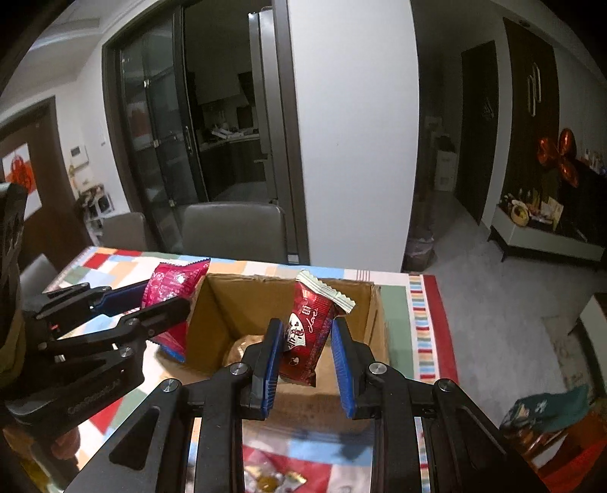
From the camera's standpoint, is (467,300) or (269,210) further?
(467,300)

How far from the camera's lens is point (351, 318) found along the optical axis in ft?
1.027

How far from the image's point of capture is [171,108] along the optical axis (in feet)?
3.709

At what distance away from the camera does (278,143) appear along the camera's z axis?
1282mm

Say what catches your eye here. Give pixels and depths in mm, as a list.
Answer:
- dark red snack packet (309, 330): 118 mm
- wrapped snack (237, 347): 333 mm

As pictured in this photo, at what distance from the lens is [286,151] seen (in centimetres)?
121.0

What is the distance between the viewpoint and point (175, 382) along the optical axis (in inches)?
2.57

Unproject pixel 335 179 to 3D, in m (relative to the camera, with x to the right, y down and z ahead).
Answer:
(0.150, -0.430, 1.181)

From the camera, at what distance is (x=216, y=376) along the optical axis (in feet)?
0.233

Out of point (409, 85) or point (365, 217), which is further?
point (365, 217)

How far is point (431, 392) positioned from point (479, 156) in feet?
9.665

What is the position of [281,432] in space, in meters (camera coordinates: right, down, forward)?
(-0.036, 0.237, 0.259)

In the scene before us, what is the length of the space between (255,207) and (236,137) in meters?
2.996

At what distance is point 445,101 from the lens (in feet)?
7.399

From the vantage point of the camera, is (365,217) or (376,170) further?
(365,217)

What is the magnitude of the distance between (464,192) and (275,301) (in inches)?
122.58

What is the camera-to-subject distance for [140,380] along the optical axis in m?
0.076

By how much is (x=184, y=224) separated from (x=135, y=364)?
70.7 centimetres
